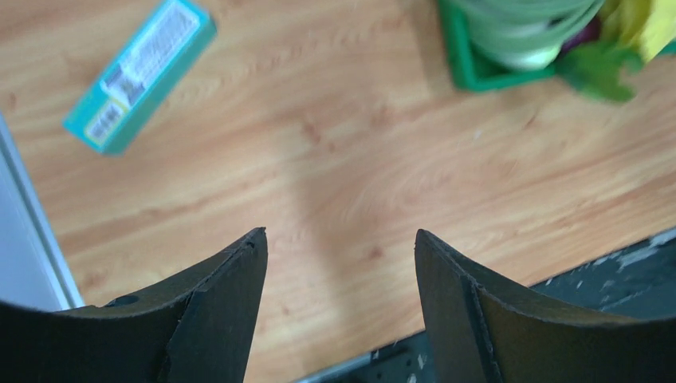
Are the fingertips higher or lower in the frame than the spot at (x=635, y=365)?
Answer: In the frame, the fingertips appear higher than the spot at (x=635, y=365).
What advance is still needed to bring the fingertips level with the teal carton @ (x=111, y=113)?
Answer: About 0.210 m along the axis.
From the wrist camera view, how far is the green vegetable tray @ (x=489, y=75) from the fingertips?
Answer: I estimate 0.356 m.
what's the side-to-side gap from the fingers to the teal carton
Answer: Just about 0.244 m to the left.
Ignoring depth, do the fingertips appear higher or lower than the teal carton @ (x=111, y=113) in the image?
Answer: In the image, the fingertips appear lower than the teal carton @ (x=111, y=113).
